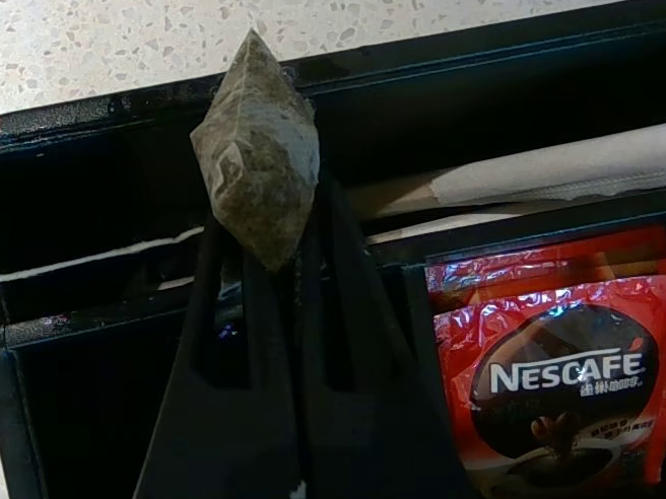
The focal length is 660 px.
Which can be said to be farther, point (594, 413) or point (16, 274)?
point (594, 413)

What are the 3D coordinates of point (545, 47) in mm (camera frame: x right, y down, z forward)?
(41, -40, 134)

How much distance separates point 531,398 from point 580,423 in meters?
0.016

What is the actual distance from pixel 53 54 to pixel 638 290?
0.185 meters

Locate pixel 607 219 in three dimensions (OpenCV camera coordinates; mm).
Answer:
(53, -6, 140)

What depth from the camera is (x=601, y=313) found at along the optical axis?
0.163m

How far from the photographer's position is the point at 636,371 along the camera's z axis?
0.170 m

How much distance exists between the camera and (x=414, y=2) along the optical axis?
235mm

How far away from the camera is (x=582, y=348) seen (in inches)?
6.49

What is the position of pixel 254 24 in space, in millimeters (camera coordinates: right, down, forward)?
(-27, -78, 222)

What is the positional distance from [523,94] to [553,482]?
0.322ft

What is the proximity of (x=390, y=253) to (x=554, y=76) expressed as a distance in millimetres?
53

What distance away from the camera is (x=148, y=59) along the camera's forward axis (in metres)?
0.213

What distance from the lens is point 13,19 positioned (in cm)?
20.6

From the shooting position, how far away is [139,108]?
0.116 m

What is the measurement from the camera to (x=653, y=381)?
0.173m

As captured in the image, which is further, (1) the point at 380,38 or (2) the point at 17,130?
(1) the point at 380,38

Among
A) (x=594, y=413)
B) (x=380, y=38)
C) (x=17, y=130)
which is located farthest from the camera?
(x=380, y=38)

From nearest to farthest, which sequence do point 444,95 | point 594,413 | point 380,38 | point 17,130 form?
point 17,130 < point 444,95 < point 594,413 < point 380,38

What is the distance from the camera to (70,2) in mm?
210

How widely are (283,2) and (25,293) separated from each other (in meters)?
0.150

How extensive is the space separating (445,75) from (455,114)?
0.017 metres

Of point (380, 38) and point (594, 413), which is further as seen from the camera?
point (380, 38)
